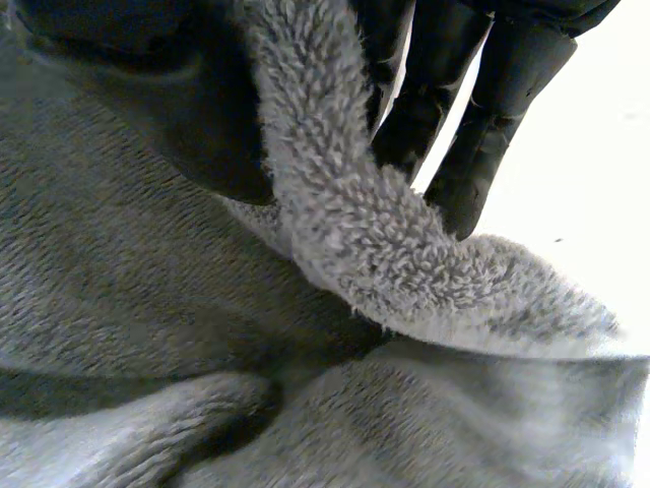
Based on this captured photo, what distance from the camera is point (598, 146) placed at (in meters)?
0.49

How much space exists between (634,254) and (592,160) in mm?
125

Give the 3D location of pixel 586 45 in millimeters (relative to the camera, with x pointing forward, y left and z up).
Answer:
(506, -339, 250)

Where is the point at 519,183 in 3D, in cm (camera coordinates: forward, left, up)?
(56.8, -28.3, 8.2)

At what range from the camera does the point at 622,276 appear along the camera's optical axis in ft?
1.54

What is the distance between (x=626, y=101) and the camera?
1.547 feet

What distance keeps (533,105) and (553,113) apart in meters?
0.03

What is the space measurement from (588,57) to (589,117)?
77 mm

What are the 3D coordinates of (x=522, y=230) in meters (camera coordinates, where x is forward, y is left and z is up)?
(0.563, -0.284, 0.015)

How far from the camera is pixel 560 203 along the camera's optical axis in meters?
0.53

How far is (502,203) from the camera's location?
58.8cm

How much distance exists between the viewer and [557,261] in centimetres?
52.6

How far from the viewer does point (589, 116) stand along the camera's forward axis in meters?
0.50

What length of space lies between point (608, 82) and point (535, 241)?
0.21 metres

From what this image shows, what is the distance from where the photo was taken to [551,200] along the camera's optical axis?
1.748 feet

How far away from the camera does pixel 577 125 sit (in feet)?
1.68
